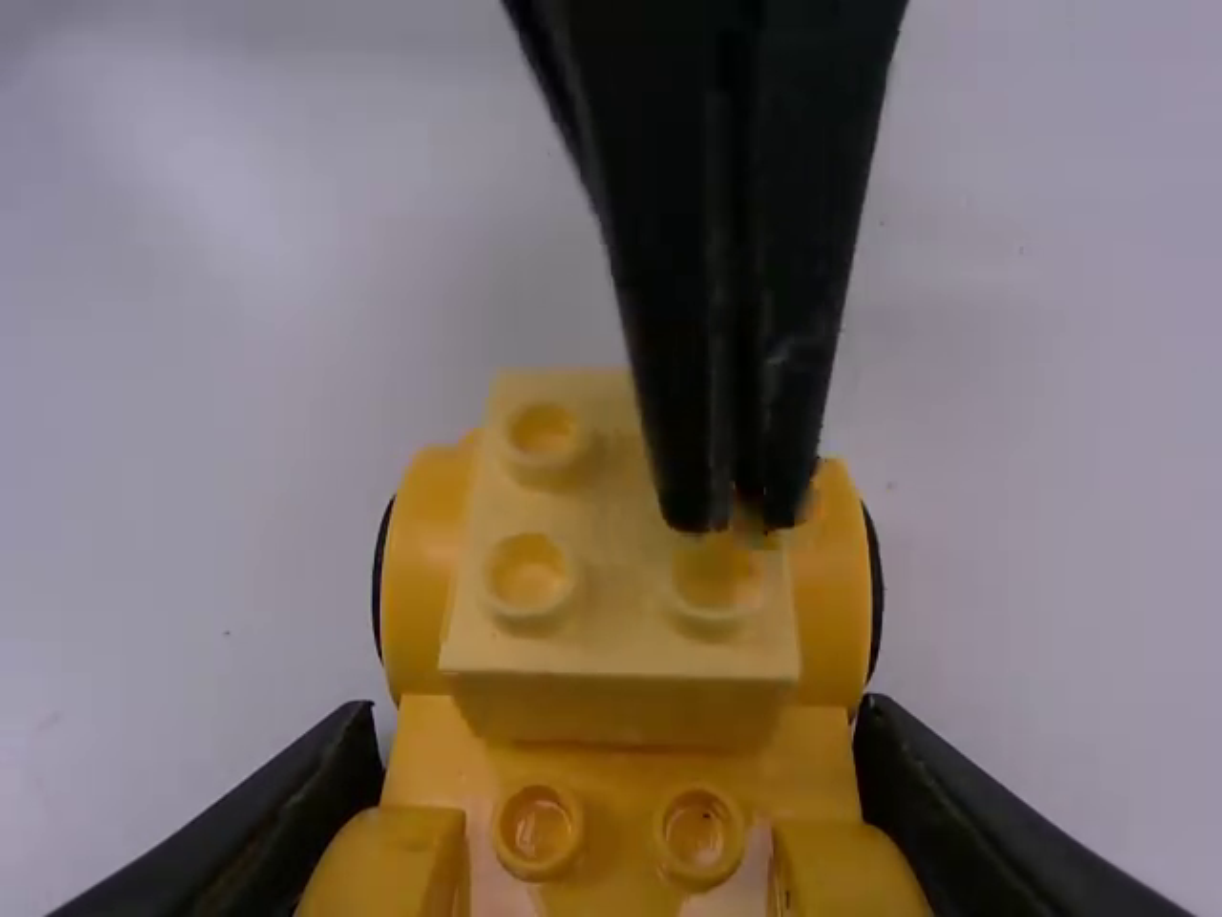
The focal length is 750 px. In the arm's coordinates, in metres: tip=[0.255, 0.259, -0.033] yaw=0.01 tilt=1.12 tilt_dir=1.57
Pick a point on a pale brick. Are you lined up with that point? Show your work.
Pale brick: pixel (625, 644)
Going straight down, the gripper lands at: (618, 742)
Gap right in the image ≈ 0.001 m
Gap up in the image ≈ -0.001 m
Image right, in the arm's axes = (cos(yaw), sin(yaw)) = (cos(0.01), sin(0.01)) = (1.000, 0.010)
Image up, in the arm's axes = (-sin(yaw), cos(yaw)) = (-0.010, 1.000)
Move = gap right * image right + gap up * image up = 0.001 * (1.000, 0.010) + (-0.001) * (-0.010, 1.000) = (0.001, -0.001) m
New position = tip + move = (0.255, 0.259) + (0.001, -0.001) = (0.256, 0.258) m
Distance to move = sqrt(0.001^2 + (-0.001)^2) = 0.001 m
Lined up (within 0.02 m)? 0.001 < 0.02, so yes
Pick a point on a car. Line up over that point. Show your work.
Car: pixel (442, 740)
Going straight down, the gripper lands at: (618, 742)
Gap right in the image ≈ -0.020 m
Gap up in the image ≈ -0.004 m
Image right, in the arm's axes = (cos(yaw), sin(yaw)) = (cos(0.01), sin(0.01)) = (1.000, 0.010)
Image up, in the arm's axes = (-sin(yaw), cos(yaw)) = (-0.010, 1.000)
Move = gap right * image right + gap up * image up = -0.020 * (1.000, 0.010) + (-0.004) * (-0.010, 1.000) = (-0.020, -0.004) m
New position = tip + move = (0.255, 0.259) + (-0.020, -0.004) = (0.235, 0.255) m
Distance to move = sqrt((-0.020)^2 + (-0.004)^2) = 0.02040 m
Lined up before the move (within 0.02 m)? 0.02040 >= 0.02, so no
